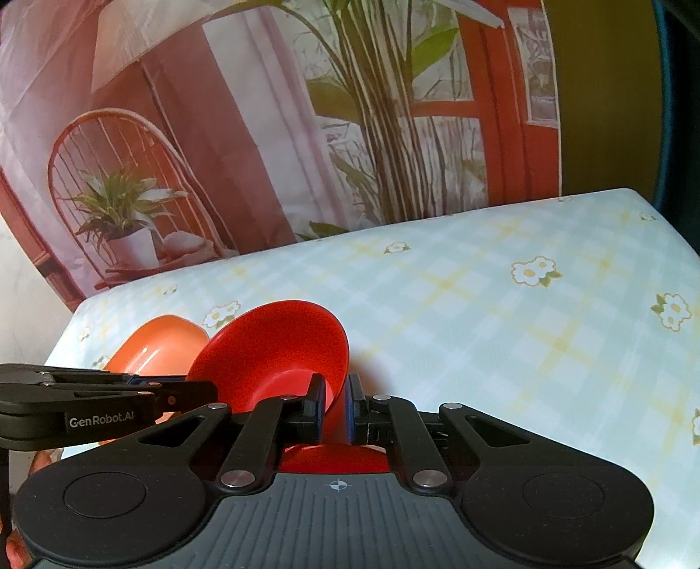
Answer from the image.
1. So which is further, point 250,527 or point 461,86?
point 461,86
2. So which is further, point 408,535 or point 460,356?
point 460,356
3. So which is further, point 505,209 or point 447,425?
point 505,209
